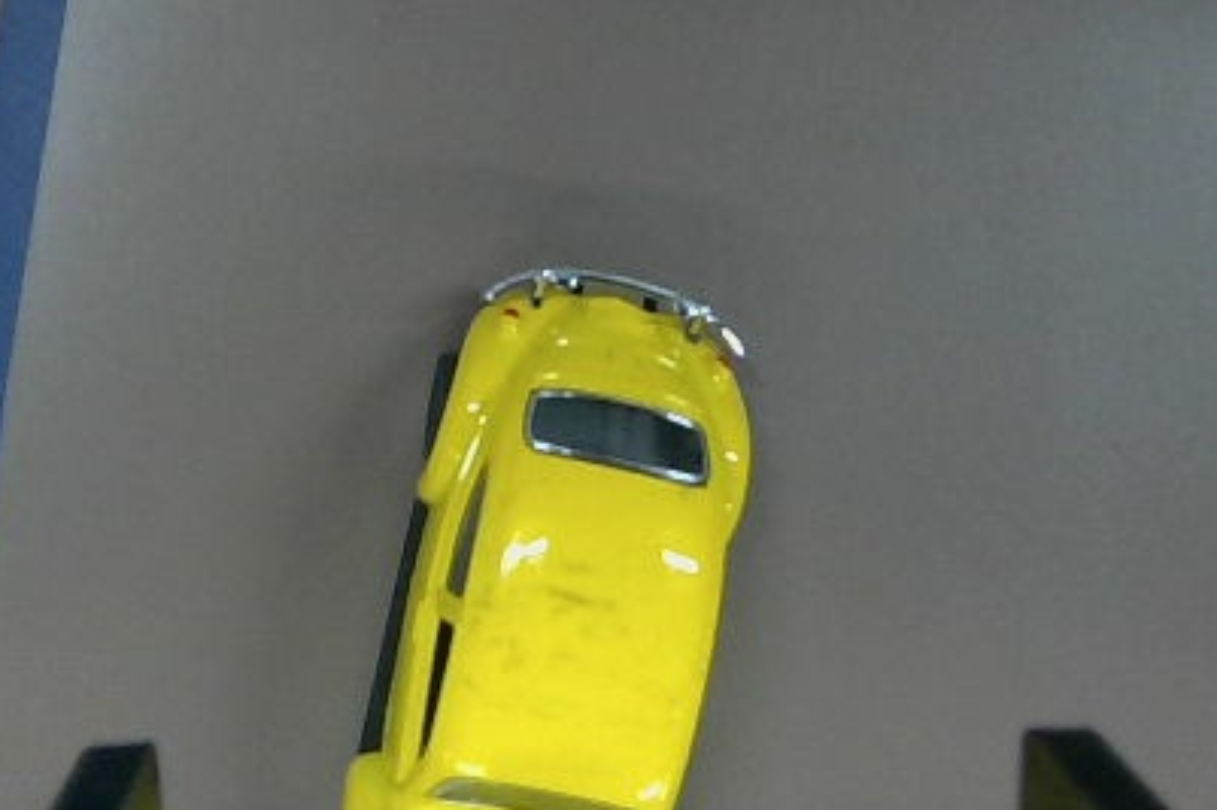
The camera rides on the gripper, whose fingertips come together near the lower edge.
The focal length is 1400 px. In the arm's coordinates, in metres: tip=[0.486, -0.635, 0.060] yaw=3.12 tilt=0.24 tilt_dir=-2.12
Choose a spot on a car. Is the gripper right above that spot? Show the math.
Car: at (581, 489)
Where the gripper would land: (549, 733)
Gap right in the image ≈ 0.004 m
Gap up in the image ≈ 0.031 m
Image right, in the arm's axes = (cos(yaw), sin(yaw)) = (cos(3.12), sin(3.12)) = (-1.000, 0.022)
Image up, in the arm's axes = (-sin(yaw), cos(yaw)) = (-0.022, -1.000)
Move = gap right · image right + gap up · image up = 0.004 · (-1.000, 0.022) + 0.031 · (-0.022, -1.000) = (-0.005, -0.031) m
New position = tip + move = (0.486, -0.635) + (-0.005, -0.031) = (0.481, -0.666) m
Distance to move = √((-0.005)² + (-0.031)²) = 0.031 m
Lined up (within 0.02 m)? 0.031 ≥ 0.02, so no
